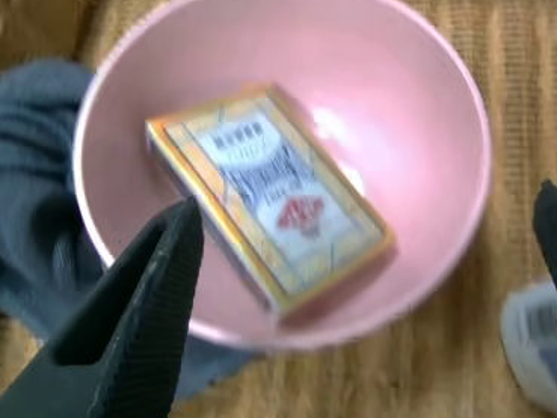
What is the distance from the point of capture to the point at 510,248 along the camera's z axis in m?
0.23

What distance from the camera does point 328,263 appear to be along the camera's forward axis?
0.19 metres

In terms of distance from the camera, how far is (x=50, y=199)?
0.691 ft

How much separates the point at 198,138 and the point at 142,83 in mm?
31

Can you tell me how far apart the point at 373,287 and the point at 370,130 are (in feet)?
0.29

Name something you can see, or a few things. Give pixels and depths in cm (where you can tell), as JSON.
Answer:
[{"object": "card box", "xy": [270, 193]}, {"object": "pink bowl", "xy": [414, 89], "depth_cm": 21.4}]

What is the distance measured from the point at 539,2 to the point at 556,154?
0.10m

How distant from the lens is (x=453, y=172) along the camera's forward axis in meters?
0.19

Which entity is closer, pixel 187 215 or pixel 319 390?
pixel 187 215

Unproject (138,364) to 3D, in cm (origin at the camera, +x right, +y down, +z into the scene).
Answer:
(-2.4, 2.7, 8.8)

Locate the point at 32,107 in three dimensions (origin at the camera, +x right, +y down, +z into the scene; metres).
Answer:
(-0.106, -0.044, 0.225)

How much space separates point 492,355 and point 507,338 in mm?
15

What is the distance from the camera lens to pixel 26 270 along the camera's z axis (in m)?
0.21

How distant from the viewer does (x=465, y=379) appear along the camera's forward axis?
210 mm

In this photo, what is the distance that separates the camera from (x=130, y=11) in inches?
12.17

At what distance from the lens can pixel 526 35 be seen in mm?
272

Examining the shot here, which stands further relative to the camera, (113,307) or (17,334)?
(17,334)

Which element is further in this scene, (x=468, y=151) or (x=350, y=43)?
(x=350, y=43)
